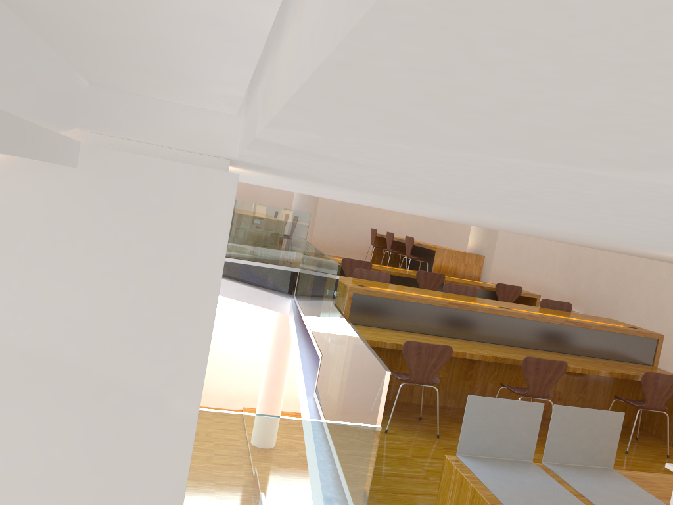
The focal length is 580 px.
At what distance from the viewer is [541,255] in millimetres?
10278

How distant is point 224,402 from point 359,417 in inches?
352

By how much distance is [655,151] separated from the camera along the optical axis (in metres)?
0.39

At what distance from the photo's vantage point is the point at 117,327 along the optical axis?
122 centimetres

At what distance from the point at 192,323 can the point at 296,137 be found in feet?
2.28

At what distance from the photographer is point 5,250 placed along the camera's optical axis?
116 centimetres

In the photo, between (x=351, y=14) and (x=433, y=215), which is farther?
(x=433, y=215)

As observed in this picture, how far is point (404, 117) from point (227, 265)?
7.64 m

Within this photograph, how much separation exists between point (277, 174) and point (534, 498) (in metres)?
2.11

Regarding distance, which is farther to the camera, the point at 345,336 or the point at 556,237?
the point at 345,336

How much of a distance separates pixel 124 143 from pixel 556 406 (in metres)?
2.79

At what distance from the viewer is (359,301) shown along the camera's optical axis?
4.92 meters

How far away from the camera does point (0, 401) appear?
3.88ft

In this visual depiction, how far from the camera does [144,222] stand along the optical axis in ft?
3.97

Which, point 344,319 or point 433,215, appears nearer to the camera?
point 433,215

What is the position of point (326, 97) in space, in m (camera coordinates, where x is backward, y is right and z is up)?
(-0.41, -0.01, 0.11)

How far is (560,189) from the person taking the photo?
0.71m

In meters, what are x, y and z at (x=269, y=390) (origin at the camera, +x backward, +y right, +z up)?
(-9.88, -1.13, -2.35)

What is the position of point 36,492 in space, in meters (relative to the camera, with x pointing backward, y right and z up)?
(-1.21, -0.63, -0.50)

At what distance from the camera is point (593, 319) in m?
5.84

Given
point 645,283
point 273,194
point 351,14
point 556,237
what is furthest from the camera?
point 273,194

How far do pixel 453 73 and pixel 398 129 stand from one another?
196mm

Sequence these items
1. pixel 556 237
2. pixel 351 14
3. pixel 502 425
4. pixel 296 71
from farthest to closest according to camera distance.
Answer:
1. pixel 502 425
2. pixel 556 237
3. pixel 296 71
4. pixel 351 14
